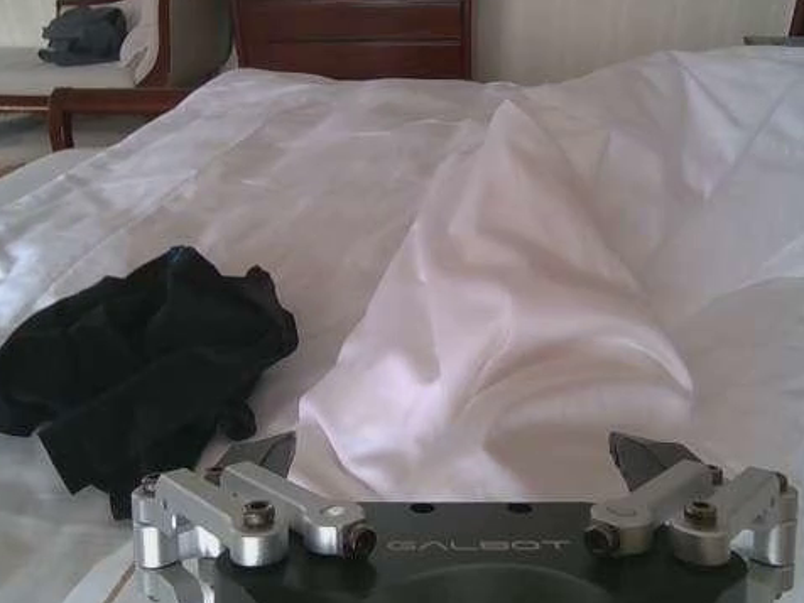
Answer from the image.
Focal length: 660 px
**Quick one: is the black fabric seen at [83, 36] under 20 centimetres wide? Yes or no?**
No

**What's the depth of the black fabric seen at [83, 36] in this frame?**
319 centimetres

